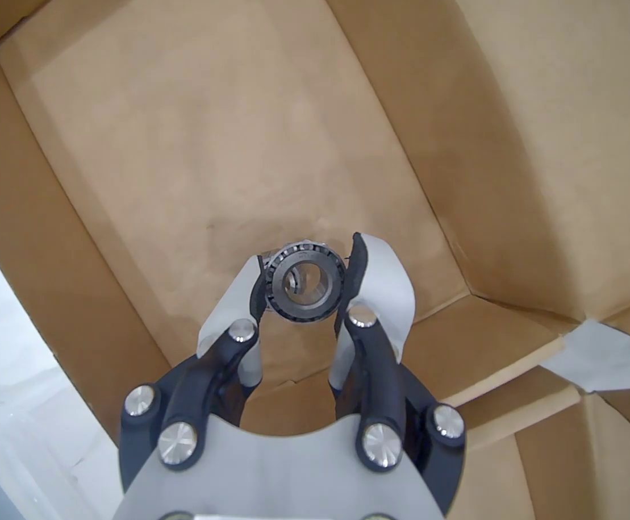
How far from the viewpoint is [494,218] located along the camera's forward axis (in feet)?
0.414

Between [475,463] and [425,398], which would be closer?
[425,398]

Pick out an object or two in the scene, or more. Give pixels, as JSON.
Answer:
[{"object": "dark metal bearing ring", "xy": [304, 286]}]

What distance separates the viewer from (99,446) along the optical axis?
0.619 ft

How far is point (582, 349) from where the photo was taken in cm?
16.0

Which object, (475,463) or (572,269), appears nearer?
(572,269)

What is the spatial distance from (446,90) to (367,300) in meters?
0.095

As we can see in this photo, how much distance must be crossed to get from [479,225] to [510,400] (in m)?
0.081

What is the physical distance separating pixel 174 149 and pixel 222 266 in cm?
7.6

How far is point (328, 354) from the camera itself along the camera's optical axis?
0.177 metres

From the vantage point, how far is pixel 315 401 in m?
0.155

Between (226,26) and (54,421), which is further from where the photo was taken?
(54,421)

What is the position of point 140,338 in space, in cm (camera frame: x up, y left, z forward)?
(-5.0, 11.1, 16.1)

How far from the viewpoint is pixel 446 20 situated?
9.8 centimetres

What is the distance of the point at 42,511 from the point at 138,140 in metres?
0.334

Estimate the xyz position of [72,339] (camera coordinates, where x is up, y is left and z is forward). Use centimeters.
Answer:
(-3.9, 11.9, 12.0)

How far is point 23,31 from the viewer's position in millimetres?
139

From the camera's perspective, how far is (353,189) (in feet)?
0.532
